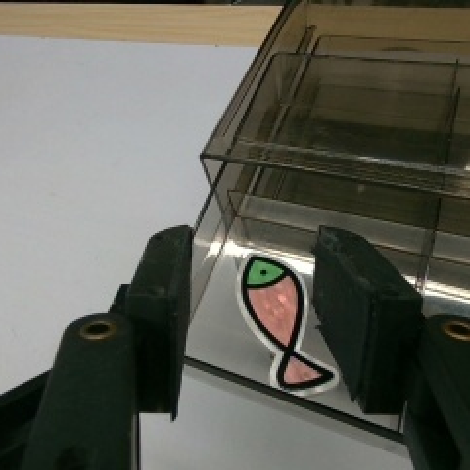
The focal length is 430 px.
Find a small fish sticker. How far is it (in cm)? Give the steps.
Position in the image: (273, 300)
Edges: (257, 334), (306, 315)
Apparent size = sqrt((306 - 257)^2 + (334 - 315)^2) = 53 px
Physical size ≈ 1.7 cm
Depth = focal length * physical size / apparent size = 430 * 1.7 / 53 = 13.8 cm
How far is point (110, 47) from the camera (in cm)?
39.7
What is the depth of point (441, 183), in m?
0.126
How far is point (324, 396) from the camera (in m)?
0.118
